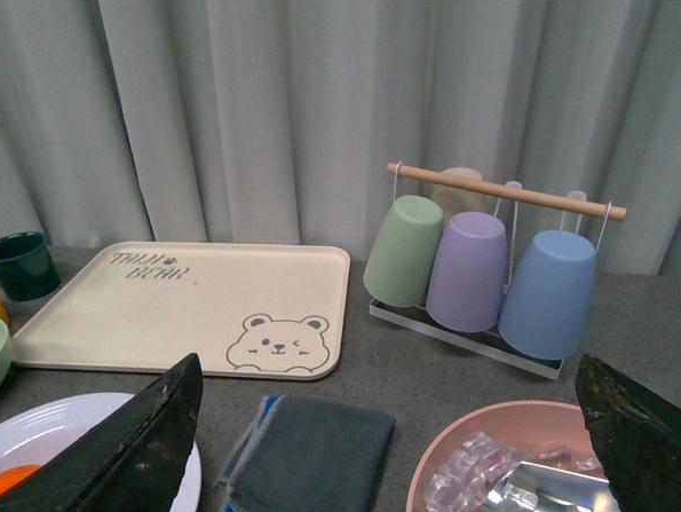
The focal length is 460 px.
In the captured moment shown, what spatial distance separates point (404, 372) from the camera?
491 mm

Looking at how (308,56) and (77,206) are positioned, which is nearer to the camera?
(308,56)

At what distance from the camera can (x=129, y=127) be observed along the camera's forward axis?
1.972 feet

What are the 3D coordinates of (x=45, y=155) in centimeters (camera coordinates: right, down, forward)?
(-43.3, -14.8, 66.7)

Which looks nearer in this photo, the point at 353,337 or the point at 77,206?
the point at 353,337

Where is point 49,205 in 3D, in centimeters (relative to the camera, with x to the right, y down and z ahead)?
(-46.2, -8.0, 72.2)

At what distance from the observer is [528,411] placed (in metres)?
0.316

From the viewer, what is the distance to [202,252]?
2.337ft

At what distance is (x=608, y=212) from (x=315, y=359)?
329 mm

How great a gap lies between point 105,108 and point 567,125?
23.85 inches

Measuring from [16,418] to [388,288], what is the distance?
0.372 m

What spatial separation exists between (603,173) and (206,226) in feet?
1.927

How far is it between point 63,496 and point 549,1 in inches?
25.64

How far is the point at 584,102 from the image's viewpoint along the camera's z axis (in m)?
0.562

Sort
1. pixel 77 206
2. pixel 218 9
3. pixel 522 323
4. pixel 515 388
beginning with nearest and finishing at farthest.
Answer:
1. pixel 522 323
2. pixel 515 388
3. pixel 218 9
4. pixel 77 206

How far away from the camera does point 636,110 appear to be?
588 millimetres

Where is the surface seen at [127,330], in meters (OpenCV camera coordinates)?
(-0.261, 0.091, 0.556)

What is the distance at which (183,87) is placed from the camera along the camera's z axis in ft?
1.991

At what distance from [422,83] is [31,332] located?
1.891 ft

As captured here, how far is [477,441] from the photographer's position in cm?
31.2

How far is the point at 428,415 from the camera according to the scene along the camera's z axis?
43.9 cm

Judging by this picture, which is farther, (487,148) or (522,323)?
(487,148)

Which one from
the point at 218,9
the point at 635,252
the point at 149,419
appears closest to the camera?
the point at 149,419
